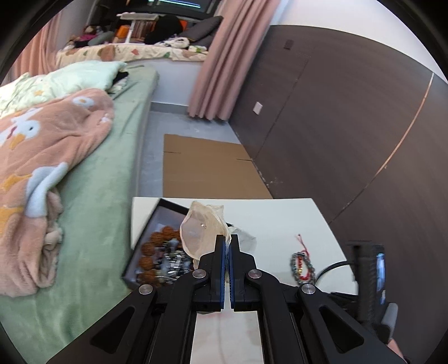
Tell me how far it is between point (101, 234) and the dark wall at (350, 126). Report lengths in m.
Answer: Straight line: 0.935 m.
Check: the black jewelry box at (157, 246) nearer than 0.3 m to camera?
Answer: Yes.
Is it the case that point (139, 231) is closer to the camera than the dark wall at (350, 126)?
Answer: Yes.
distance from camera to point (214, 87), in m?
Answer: Estimated at 1.306 m.
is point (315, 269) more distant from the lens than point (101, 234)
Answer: Yes.
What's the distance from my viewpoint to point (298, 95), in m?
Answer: It's roughly 0.863 m from the lens.
